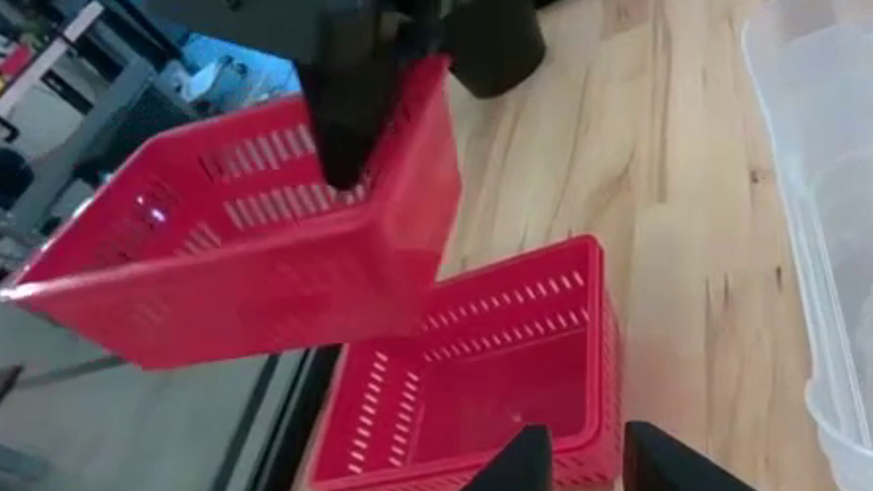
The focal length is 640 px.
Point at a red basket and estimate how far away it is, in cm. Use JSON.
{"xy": [219, 259], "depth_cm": 19.1}
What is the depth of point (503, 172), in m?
0.503
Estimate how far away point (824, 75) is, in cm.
26.2
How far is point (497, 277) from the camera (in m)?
0.338
